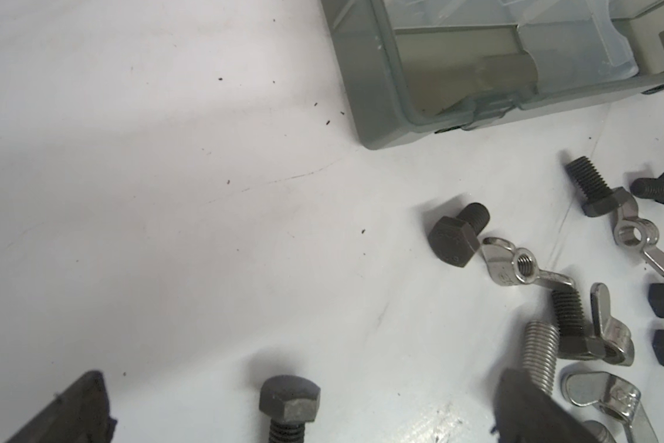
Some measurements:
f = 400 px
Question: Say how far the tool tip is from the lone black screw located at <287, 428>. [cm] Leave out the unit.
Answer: 6.6

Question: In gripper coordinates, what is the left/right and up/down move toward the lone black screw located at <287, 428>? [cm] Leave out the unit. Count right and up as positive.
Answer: (-0.5, -5.9)

